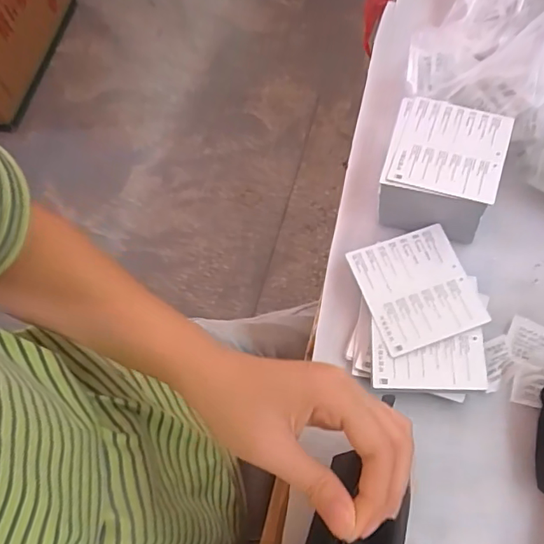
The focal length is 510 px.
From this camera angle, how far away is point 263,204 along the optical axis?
1.48 meters

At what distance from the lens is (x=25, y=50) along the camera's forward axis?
1715 millimetres

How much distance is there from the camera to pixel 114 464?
1.059ft

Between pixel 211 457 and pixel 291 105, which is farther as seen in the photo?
pixel 291 105

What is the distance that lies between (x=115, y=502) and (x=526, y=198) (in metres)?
0.43

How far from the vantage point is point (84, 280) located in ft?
1.12

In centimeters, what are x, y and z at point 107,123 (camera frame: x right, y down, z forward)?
(-49.3, -44.7, 173.1)

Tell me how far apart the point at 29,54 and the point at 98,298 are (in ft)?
5.46

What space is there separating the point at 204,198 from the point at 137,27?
833 millimetres

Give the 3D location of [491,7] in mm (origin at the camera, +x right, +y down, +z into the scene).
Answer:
(241, -285, 562)

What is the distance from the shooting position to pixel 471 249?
18.24 inches

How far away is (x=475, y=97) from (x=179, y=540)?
456mm

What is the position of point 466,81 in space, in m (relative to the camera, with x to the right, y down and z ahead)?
(0.188, -0.181, 0.492)

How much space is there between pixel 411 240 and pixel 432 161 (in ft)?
0.23

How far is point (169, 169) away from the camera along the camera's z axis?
1.58 metres

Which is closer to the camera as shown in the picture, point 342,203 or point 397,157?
point 397,157

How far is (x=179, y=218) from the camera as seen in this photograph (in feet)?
4.83

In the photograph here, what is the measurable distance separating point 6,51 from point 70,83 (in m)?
0.19

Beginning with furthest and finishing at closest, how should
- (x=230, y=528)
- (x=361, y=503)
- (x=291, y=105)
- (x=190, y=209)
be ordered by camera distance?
(x=291, y=105)
(x=190, y=209)
(x=230, y=528)
(x=361, y=503)

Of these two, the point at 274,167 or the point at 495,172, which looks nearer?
the point at 495,172

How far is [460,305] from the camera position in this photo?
1.339ft

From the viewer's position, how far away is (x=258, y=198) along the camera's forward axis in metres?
1.50

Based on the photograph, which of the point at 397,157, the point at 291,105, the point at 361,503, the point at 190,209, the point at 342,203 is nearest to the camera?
the point at 361,503
